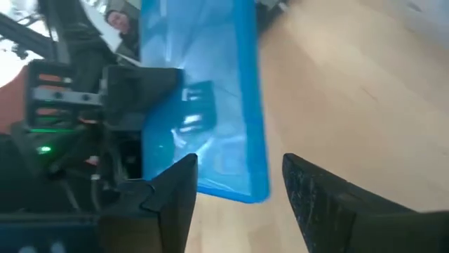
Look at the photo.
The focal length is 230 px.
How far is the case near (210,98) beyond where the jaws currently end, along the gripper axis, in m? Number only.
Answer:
0.041
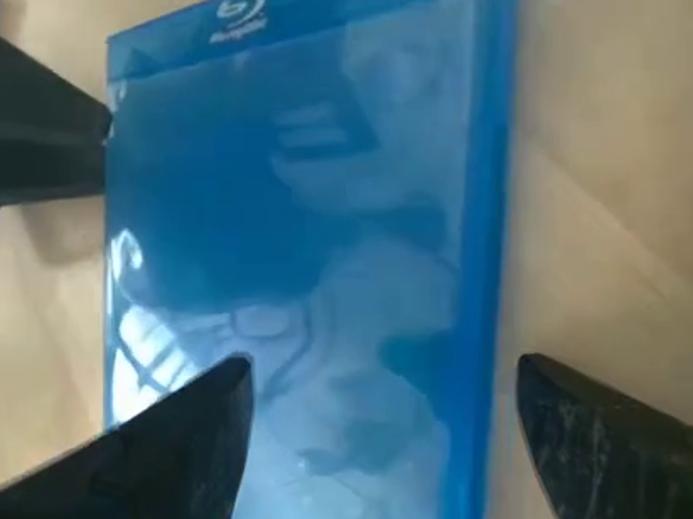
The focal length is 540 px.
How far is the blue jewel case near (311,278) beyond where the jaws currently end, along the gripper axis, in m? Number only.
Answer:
0.021
